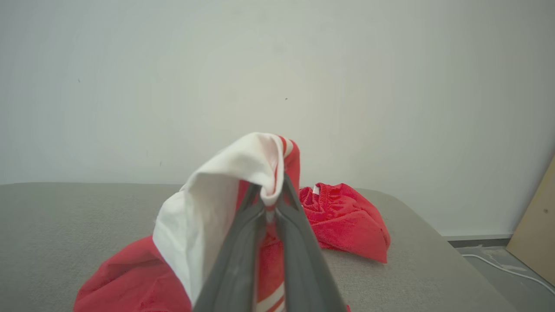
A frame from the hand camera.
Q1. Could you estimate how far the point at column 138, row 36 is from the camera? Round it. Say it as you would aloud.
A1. Twenty inches

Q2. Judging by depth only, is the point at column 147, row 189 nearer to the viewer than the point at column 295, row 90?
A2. Yes

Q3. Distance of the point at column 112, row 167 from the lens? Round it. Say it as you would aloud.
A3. Twenty-four inches

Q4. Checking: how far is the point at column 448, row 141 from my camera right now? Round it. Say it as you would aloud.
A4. Twenty-four inches

